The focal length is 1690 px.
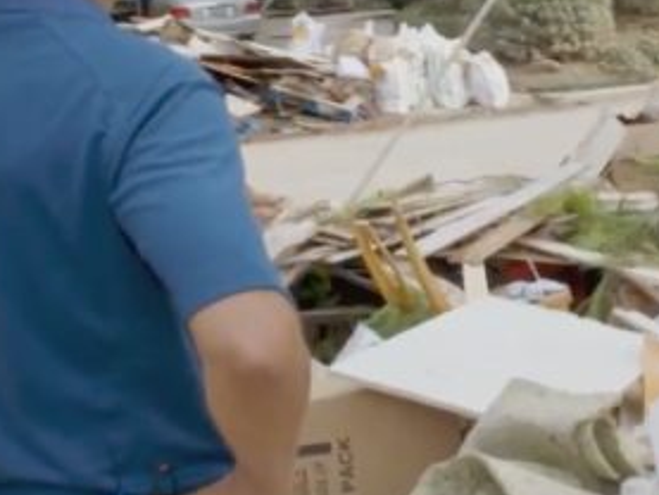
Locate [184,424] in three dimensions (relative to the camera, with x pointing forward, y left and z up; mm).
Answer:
(1808, 151, -185)

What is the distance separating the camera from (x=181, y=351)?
70.2 inches

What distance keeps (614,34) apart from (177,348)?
1912cm

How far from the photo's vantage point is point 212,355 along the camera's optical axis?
1621 millimetres

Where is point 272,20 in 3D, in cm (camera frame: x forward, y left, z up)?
(2633, 88, 352)

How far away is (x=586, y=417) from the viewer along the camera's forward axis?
397 centimetres

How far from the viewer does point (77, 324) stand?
5.75ft

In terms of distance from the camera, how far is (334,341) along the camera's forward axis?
601cm

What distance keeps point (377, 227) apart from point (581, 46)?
44.1 feet

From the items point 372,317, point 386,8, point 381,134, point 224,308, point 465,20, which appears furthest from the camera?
point 386,8

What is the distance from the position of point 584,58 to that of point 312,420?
1563 centimetres

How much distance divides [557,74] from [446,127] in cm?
417

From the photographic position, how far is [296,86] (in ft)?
50.3

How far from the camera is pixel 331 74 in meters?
15.4

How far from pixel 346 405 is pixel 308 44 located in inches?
485

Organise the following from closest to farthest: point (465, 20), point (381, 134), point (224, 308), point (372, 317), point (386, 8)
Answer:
point (224, 308)
point (372, 317)
point (381, 134)
point (465, 20)
point (386, 8)

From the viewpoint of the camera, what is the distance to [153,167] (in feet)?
5.34

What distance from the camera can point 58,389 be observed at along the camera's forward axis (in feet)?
5.83

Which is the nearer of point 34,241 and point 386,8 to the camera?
point 34,241

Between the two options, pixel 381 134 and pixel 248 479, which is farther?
pixel 381 134

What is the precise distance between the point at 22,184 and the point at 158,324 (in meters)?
0.20

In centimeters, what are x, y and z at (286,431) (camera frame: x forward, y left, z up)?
(175, 4, -19)

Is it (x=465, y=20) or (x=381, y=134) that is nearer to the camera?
(x=381, y=134)
